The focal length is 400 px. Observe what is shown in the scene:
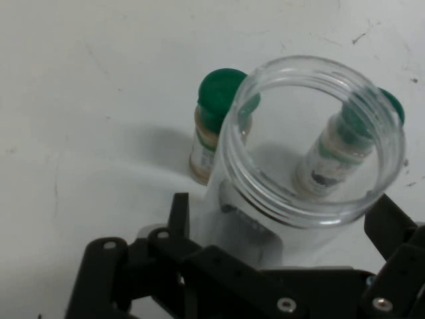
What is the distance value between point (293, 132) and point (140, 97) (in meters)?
0.14

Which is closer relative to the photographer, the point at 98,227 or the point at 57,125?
the point at 98,227

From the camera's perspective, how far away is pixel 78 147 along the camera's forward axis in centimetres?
32.5

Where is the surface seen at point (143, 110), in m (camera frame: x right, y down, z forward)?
(-0.060, -0.042, 0.348)

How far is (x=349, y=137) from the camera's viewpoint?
25.4 centimetres

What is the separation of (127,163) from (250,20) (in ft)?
0.66

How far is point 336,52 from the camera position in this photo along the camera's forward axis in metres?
0.41

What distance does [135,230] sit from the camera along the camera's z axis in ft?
0.98

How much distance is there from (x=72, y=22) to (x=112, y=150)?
5.79 inches

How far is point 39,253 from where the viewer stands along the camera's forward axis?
28.2cm

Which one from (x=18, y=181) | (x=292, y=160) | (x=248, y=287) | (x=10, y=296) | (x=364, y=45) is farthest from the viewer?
(x=364, y=45)

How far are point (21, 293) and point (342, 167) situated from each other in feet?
0.76

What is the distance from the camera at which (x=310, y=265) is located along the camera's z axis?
0.30 m

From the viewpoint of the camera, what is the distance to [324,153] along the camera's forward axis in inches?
10.98

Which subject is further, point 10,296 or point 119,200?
point 119,200

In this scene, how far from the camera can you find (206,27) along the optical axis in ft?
1.32

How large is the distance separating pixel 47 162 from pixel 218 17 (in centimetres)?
22.0

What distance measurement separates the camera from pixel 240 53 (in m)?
0.39

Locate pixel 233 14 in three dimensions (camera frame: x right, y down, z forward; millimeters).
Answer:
(21, -149, 415)

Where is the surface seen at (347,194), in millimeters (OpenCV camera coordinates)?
(108, 28, 323)

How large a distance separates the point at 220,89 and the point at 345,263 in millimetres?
165

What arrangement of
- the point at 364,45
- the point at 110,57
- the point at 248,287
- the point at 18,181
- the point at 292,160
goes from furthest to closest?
the point at 364,45 > the point at 110,57 > the point at 292,160 > the point at 18,181 > the point at 248,287

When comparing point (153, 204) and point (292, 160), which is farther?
point (292, 160)
